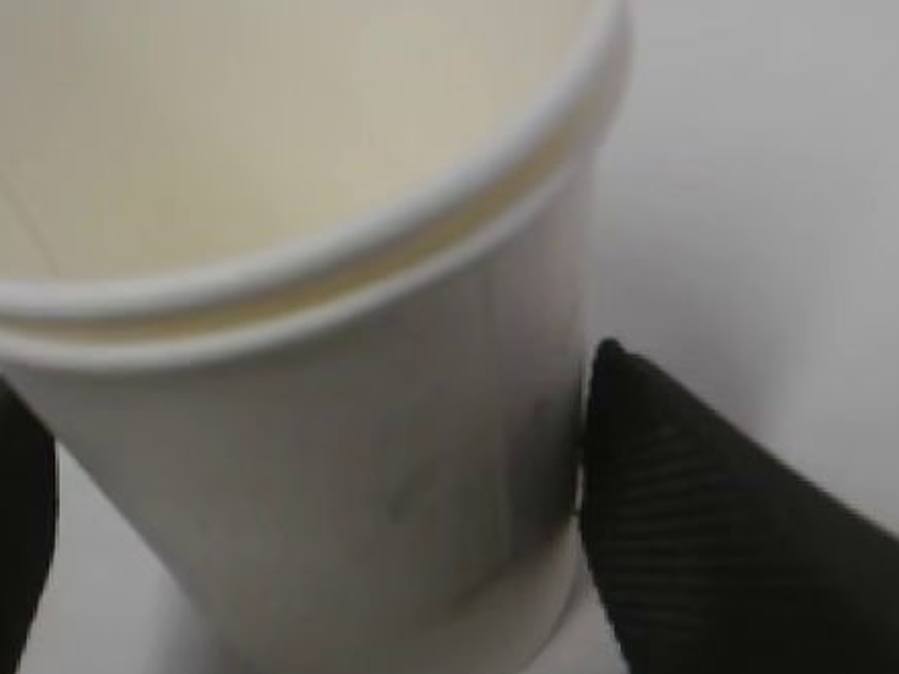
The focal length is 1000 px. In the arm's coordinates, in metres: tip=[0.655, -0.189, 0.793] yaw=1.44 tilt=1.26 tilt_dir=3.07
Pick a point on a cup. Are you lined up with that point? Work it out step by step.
Cup: pixel (283, 226)
Spot straight below the gripper: (355, 556)
Gap right in the image ≈ -0.003 m
Gap up in the image ≈ 0.029 m
Image right, in the arm's axes = (cos(yaw), sin(yaw)) = (cos(1.44), sin(1.44)) = (0.130, 0.991)
Image up, in the arm's axes = (-sin(yaw), cos(yaw)) = (-0.991, 0.130)
Move = gap right × image right + gap up × image up = -0.003 × (0.130, 0.991) + 0.029 × (-0.991, 0.130) = (-0.029, 0.001) m
New position = tip + move = (0.655, -0.189) + (-0.029, 0.001) = (0.626, -0.188) m
Length of the move = √((-0.029)² + 0.001²) = 0.029 m
Lined up (within 0.02 m)? 0.029 ≥ 0.02, so no
